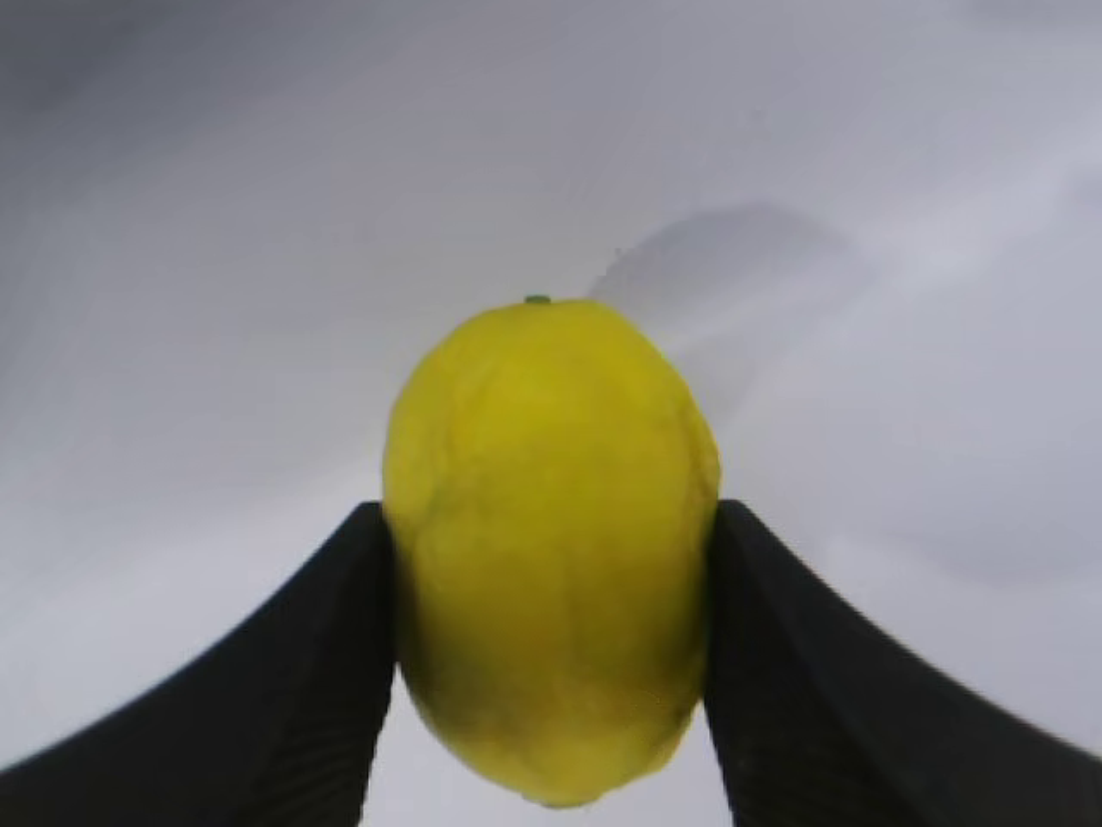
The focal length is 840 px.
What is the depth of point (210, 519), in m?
0.156
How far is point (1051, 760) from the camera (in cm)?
6.3
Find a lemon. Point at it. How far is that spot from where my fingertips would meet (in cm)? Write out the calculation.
Where the fingertips would meet: at (546, 559), depth ≈ 12.1 cm
Lemon: at (551, 536), depth ≈ 9.8 cm
Forward = object depth - fingertip depth = 9.8 - 12.1 = -2.3 cm
Right of the fingertips ≈ 0.1 cm
Down from the fingertips ≈ -0.8 cm
Total distance = √(forward² + right² + down²) = √((-2.3)² + 0.1² + (-0.8)²) = 2.4 cm
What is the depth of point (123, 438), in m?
0.154
